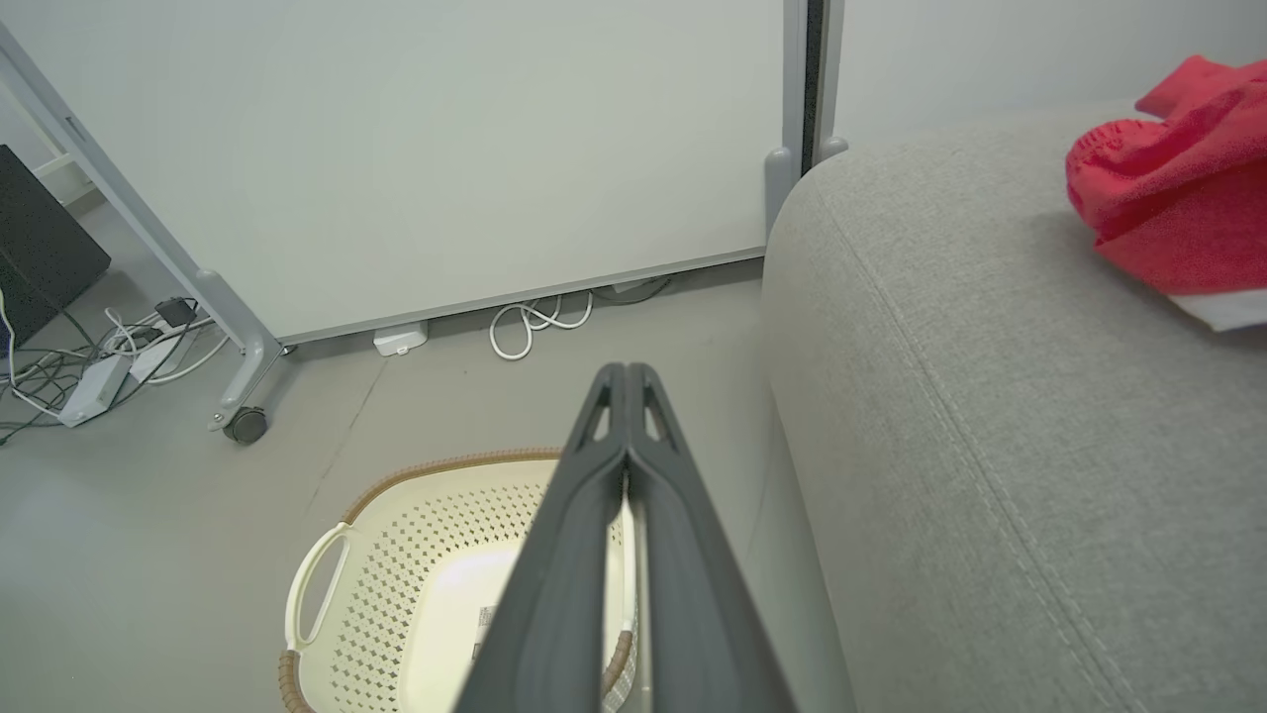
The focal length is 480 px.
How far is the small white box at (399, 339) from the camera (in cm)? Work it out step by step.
Actual size: about 9.8 cm
Opposite edges: (374, 345), (425, 334)
Apparent size = sqrt((425 - 374)^2 + (345 - 334)^2) = 52 px
Depth = focal length * actual size / apparent size = 480 * 9.8 / 52 = 90.5 cm
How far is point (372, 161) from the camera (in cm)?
68.7
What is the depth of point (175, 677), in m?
0.54
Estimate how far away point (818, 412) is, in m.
0.35
